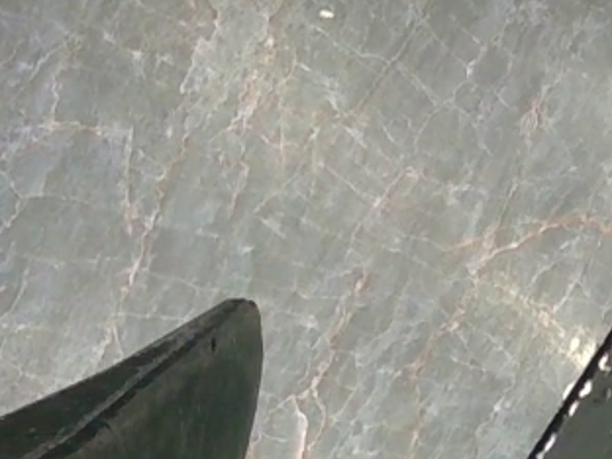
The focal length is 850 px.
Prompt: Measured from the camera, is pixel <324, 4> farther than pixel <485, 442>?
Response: no

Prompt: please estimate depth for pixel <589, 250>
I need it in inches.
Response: approximately 15.9 inches

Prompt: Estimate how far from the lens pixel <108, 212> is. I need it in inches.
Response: approximately 12.1 inches

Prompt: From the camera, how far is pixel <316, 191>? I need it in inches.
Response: approximately 13.2 inches

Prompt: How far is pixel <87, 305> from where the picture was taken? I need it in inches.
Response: approximately 12.2 inches

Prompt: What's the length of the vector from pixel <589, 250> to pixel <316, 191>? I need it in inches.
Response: approximately 6.0 inches

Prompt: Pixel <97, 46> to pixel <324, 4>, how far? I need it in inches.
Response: approximately 3.2 inches

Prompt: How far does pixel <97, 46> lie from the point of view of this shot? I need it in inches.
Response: approximately 11.5 inches

